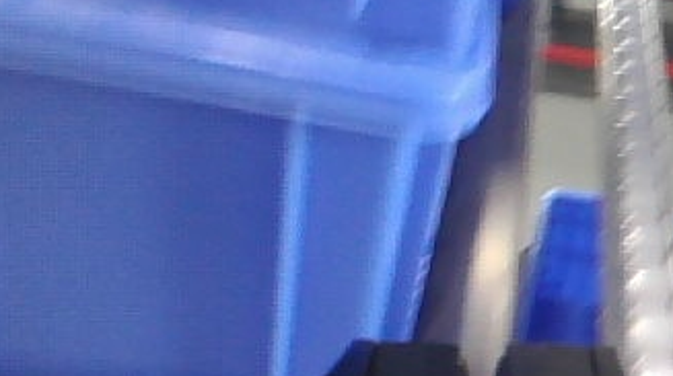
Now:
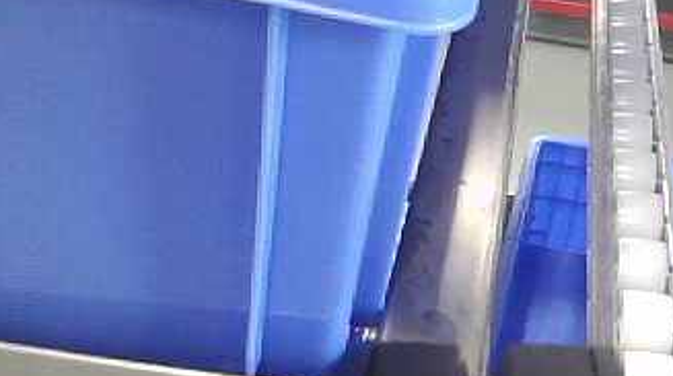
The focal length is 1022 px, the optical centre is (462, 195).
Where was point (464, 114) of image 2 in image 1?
[474, 183]
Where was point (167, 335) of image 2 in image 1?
out of view
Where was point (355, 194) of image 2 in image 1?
[370, 274]
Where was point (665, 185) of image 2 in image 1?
[670, 255]
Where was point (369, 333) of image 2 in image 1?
out of view
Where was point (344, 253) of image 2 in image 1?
[359, 329]
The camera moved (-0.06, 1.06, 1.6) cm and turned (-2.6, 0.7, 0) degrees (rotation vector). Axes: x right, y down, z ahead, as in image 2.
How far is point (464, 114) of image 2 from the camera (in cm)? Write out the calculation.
Match in image 1: (474, 183)
Lens distortion: small
Corrected for the turn = (474, 183) rotated by (2.6, -0.7, 0) degrees = (462, 137)
Parallax in y = 137 - 114 = 23 px
Pixels from centre = 137 - 195 = -58 px
Depth = (focal length * move down - pixels from centre * move ahead) / parallax = (1022 * 1.06 - (-58) * 1.6) / 23 = (1083.32 - (-92.8)) / 23 = 1176.12 / 23 = 51.1 cm
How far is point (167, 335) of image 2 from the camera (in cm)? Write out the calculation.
Match in image 1: out of view, so can't triangulate
Depth: about 34.3 cm
